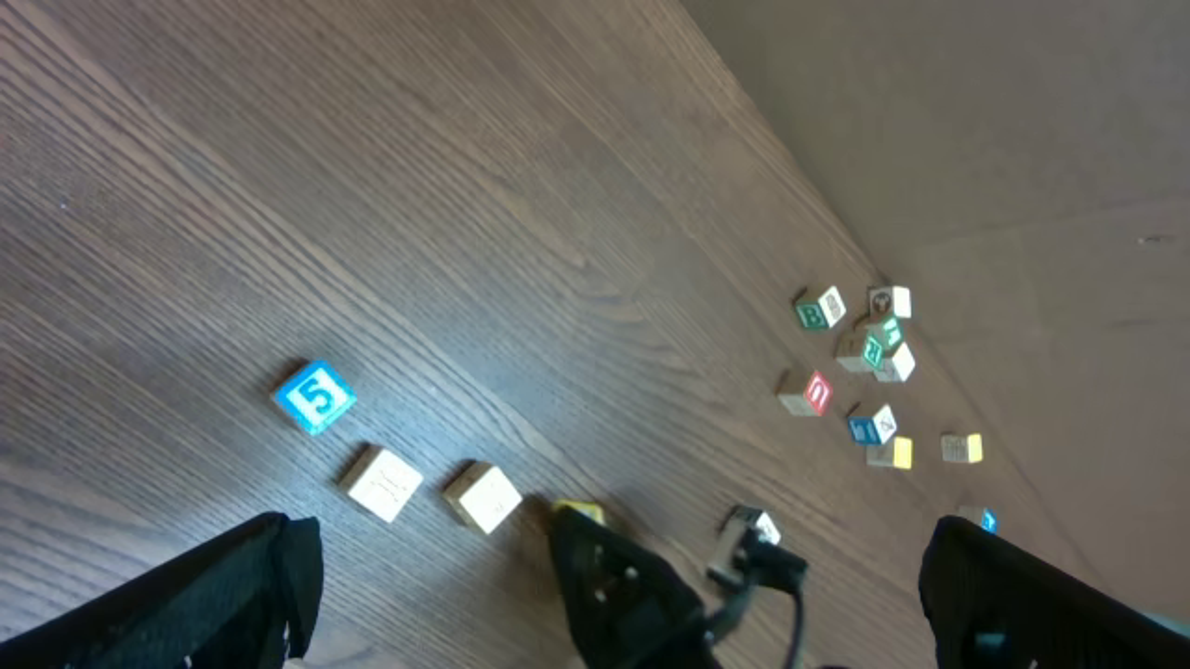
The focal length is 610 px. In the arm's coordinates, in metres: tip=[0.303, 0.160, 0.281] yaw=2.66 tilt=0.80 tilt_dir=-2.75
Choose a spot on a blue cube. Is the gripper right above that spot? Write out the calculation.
Blue cube: at (311, 396)
Going straight down, the gripper lands at: (306, 446)
Offset right in the picture ≈ -0.004 m
Offset up in the picture ≈ 0.027 m
Picture right, in the arm's axes = (cos(yaw), sin(yaw)) = (cos(2.66), sin(2.66)) = (-0.886, 0.463)
Picture up, in the arm's axes = (-sin(yaw), cos(yaw)) = (-0.463, -0.886)
Move = offset right × picture right + offset up × picture up = -0.004 × (-0.886, 0.463) + 0.027 × (-0.463, -0.886) = (-0.009, -0.026) m
Goal = tip + move = (0.303, 0.160) + (-0.009, -0.026) = (0.294, 0.134) m
Length of the move = √((-0.009)² + (-0.026)²) = 0.028 m
Lined up (within 0.02 m)? 0.028 ≥ 0.02, so no
